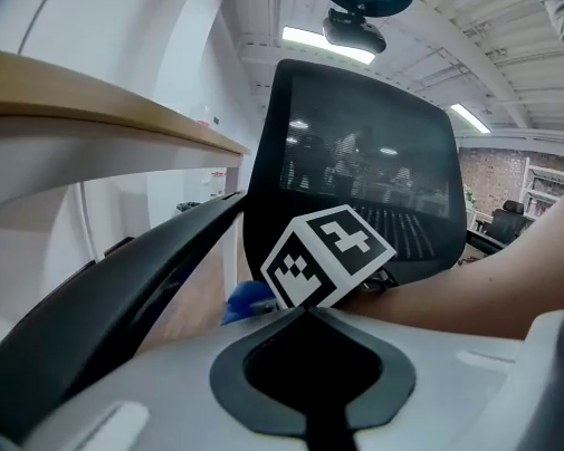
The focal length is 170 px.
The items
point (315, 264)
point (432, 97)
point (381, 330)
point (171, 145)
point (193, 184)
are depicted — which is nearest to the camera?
point (381, 330)

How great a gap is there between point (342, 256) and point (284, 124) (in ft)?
0.877

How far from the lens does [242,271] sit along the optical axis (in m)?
1.201

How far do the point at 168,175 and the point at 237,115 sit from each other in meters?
2.898

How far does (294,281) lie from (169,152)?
0.826 ft

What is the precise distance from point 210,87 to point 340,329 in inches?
120.42

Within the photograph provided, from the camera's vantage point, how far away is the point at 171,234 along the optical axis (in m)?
0.113

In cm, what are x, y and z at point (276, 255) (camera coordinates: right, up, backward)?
(-0.5, -2.5, -14.0)

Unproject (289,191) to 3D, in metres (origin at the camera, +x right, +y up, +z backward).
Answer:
(0.012, 0.055, -0.271)

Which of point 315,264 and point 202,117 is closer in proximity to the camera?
point 315,264

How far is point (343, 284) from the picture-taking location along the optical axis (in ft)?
0.322

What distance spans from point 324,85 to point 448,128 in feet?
1.186

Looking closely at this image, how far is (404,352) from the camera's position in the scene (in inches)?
1.84

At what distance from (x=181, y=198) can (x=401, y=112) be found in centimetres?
173.8

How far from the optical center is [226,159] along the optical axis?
0.481 metres

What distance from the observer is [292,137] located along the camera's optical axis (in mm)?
279

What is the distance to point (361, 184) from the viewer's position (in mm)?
290

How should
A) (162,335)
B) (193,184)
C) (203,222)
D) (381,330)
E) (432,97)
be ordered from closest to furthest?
(381,330)
(203,222)
(162,335)
(193,184)
(432,97)

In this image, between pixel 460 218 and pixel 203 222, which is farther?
pixel 460 218

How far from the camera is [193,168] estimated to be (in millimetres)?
310

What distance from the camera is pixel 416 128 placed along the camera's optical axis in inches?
11.64

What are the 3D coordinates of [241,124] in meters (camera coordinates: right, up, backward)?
(-1.017, 2.446, -3.767)

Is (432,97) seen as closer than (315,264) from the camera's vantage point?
No
